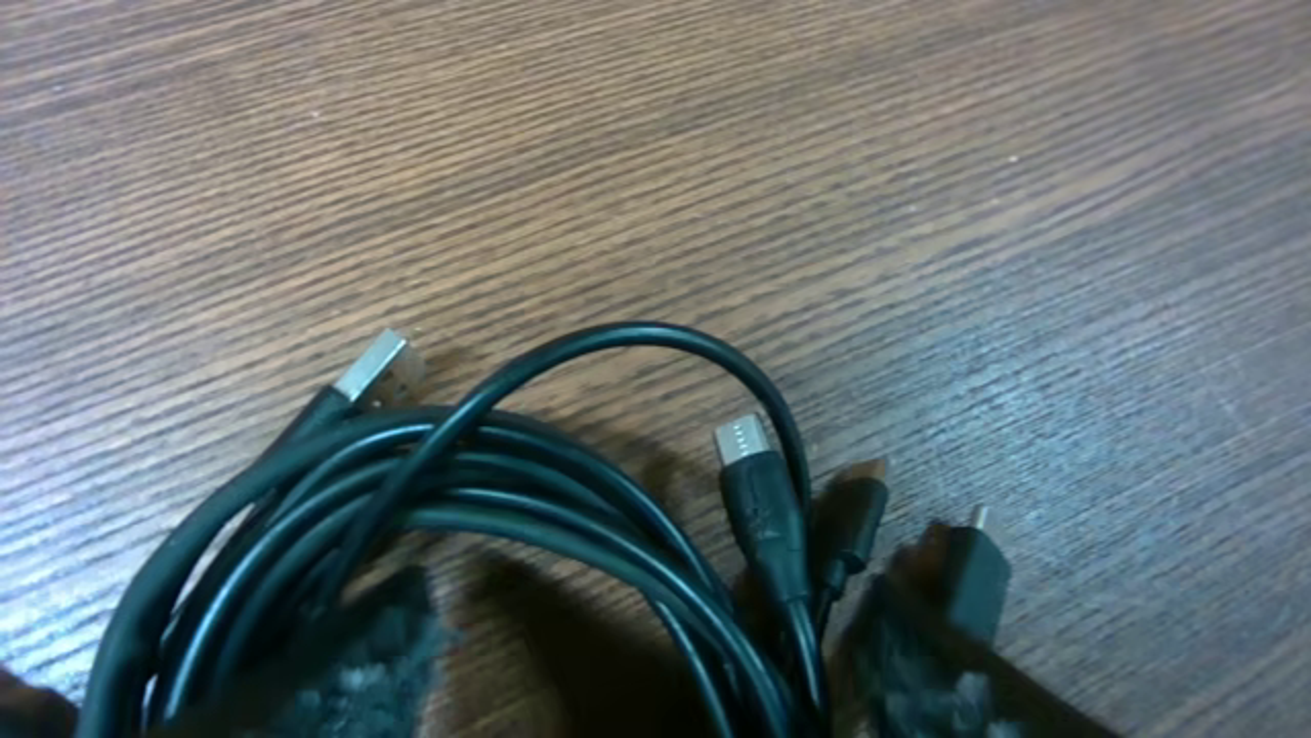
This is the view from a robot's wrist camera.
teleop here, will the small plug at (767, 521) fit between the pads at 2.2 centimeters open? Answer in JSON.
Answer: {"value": true}
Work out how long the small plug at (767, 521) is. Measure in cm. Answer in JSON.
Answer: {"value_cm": 2.9}
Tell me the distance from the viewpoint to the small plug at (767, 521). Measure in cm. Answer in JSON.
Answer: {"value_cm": 9.8}
